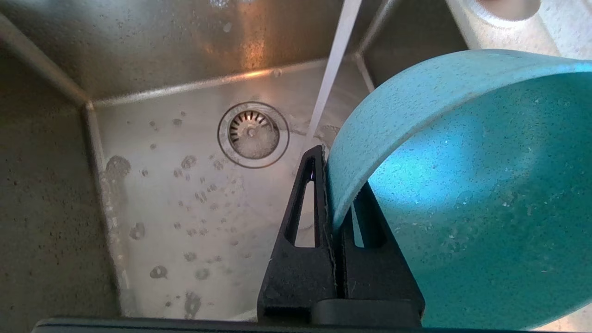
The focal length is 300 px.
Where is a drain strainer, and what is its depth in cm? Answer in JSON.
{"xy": [253, 134], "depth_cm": 53.3}
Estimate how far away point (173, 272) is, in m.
0.446
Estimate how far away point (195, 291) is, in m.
0.446
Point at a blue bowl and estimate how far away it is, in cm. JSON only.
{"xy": [465, 139], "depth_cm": 14.9}
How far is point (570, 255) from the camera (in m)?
0.130
